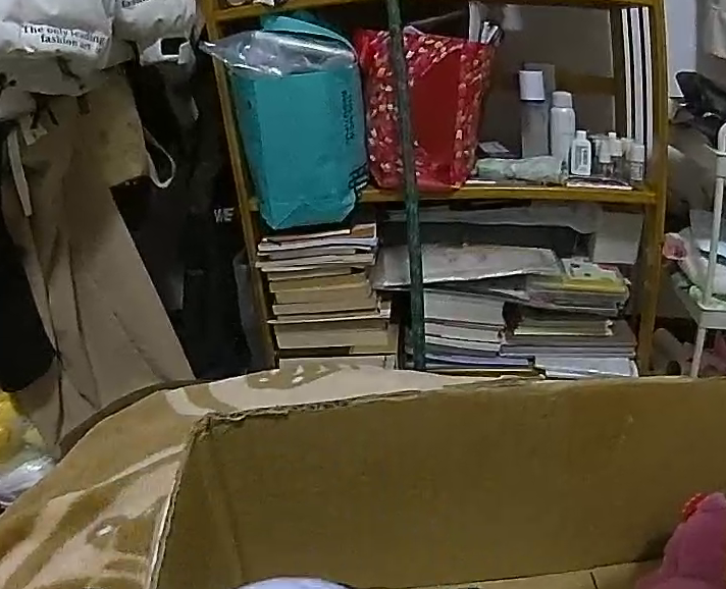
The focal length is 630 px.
distance from camera to point <662, 532> in m? A rough figure will do.
About 0.26m.
Please determine how far apart point <662, 532> and point <389, 196> are. [m] A rough figure will do.
Around 0.77m, point to point.
Are the camera and point <531, 149> separated by more than 0.5m? Return a boolean.
true
